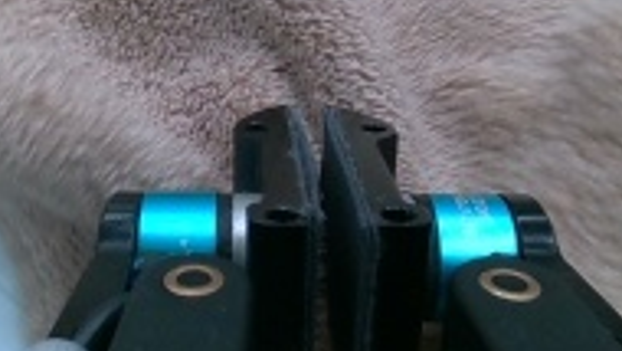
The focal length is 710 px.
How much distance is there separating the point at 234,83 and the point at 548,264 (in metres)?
0.055

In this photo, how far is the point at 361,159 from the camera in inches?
3.56

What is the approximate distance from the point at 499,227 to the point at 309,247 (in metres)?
0.022

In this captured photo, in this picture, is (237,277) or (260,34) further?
(260,34)

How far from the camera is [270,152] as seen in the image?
0.300 feet

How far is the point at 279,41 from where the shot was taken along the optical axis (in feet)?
0.384

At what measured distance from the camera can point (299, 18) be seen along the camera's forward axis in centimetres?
11.7

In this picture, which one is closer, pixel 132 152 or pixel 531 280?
pixel 531 280

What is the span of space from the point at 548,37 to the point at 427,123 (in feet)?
0.104

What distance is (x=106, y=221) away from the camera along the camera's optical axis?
0.263 feet

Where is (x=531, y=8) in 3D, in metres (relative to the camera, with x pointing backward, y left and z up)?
(-0.136, -0.041, 0.031)

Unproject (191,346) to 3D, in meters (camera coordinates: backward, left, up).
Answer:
(-0.062, 0.011, -0.015)

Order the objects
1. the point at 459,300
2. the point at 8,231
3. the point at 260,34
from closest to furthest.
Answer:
the point at 459,300 < the point at 8,231 < the point at 260,34

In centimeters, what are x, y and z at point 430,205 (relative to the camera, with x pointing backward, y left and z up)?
(-8.5, -1.4, -0.3)

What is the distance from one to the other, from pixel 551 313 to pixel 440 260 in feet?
0.047

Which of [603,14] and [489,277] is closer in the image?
[489,277]

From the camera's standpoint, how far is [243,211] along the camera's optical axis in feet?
0.271

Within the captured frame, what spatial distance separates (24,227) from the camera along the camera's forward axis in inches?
3.73

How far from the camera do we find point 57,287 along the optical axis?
0.092 metres

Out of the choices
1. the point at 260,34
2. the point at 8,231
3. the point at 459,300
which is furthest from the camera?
the point at 260,34

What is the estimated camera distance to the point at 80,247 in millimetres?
95

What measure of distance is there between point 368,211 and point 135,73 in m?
0.048

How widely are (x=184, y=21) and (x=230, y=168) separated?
0.030 metres
